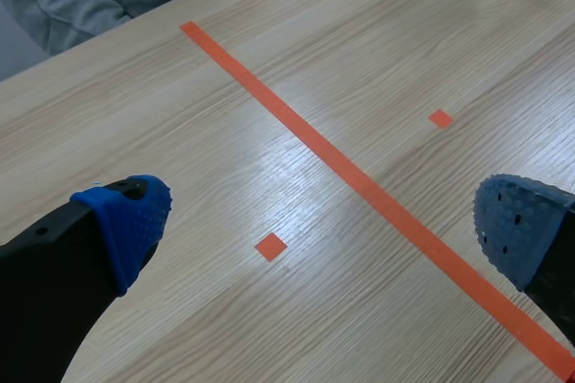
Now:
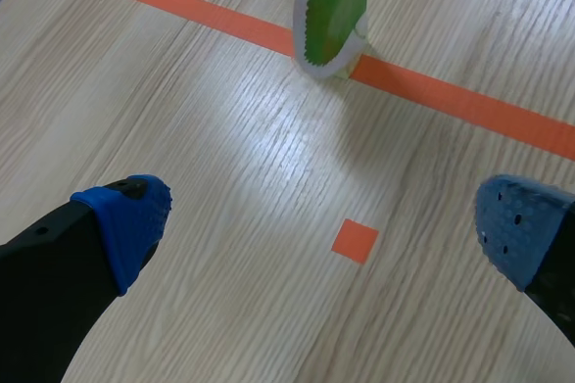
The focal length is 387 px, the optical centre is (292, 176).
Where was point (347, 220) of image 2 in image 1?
[272, 233]
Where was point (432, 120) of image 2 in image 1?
[350, 196]
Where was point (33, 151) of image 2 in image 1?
[103, 120]
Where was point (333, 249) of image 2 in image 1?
[256, 247]
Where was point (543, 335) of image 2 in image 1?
[352, 340]
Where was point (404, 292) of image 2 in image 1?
[285, 286]
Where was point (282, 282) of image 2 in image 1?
[217, 254]
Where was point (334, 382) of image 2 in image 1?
[219, 322]
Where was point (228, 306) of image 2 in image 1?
[178, 256]
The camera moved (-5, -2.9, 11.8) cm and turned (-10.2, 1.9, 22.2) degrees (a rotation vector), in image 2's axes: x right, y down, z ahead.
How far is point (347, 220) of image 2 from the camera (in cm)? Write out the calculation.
Same point in image 1: (272, 233)
Lens distortion: small
Corrected for the turn = (272, 233) rotated by (10.2, -1.9, -22.2) degrees = (269, 171)
Disparity in x = 269 - 347 = -78 px
Pixels from centre = 269 - 292 = -23 px
Depth = (focal length * move right - pixels from centre * move ahead) / disparity = (387 * (-5) - (-23) * 11.8) / (-78) = (-1935 - (-271.4)) / (-78) = -1663.6 / (-78) = 21.3 cm
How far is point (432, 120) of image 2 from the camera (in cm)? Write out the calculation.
Same point in image 1: (350, 196)
Lens distortion: small
Corrected for the turn = (350, 196) rotated by (10.2, -1.9, -22.2) degrees = (328, 107)
Disparity in x = 328 - 432 = -104 px
Pixels from centre = 328 - 292 = 36 px
Depth = (focal length * move right - pixels from centre * move ahead) / disparity = (387 * (-5) - 36 * 11.8) / (-104) = (-1935 - 424.8) / (-104) = -2359.8 / (-104) = 22.7 cm
